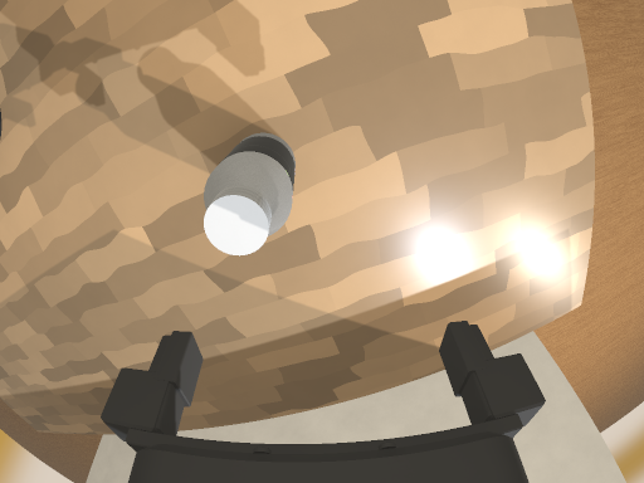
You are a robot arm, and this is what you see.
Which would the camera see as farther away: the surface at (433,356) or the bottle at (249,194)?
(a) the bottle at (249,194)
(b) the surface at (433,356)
b
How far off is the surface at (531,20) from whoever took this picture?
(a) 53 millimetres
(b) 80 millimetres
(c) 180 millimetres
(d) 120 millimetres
c
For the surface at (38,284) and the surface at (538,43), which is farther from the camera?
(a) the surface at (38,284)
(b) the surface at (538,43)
a
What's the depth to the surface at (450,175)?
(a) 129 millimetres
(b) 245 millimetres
b
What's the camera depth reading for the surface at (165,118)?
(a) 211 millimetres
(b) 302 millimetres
a
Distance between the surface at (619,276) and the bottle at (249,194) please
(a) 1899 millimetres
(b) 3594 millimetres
a
